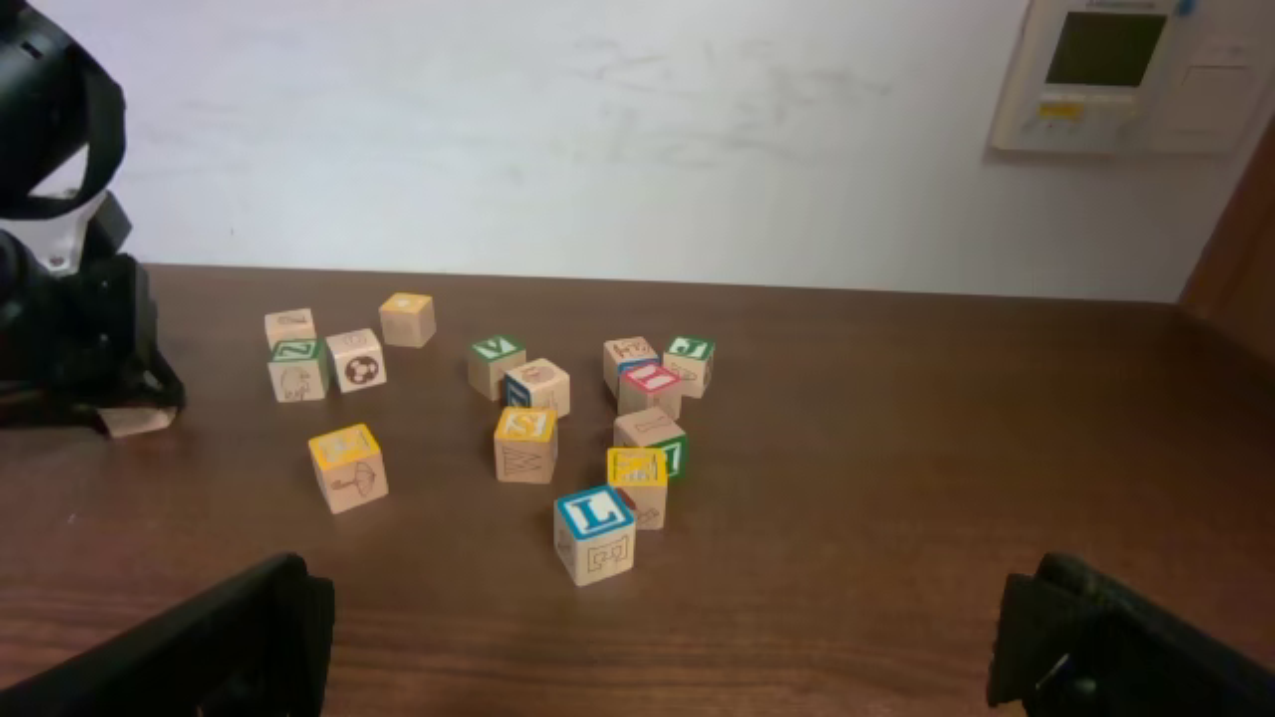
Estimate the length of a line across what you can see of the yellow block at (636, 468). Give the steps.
Physical size ~ 3.0 cm
Edges: (608, 468), (666, 468)
Size in the image = 666 - 608 = 58 px
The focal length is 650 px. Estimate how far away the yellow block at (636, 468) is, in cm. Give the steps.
Distance = focal length * physical size / size in the image = 650 * 3.0 / 58 = 33.6 cm
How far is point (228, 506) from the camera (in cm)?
33.9
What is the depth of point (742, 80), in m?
0.55
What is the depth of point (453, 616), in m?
0.29
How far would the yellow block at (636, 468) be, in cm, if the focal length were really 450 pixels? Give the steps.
Distance = focal length * physical size / size in the image = 450 * 3.0 / 58 = 23.3 cm
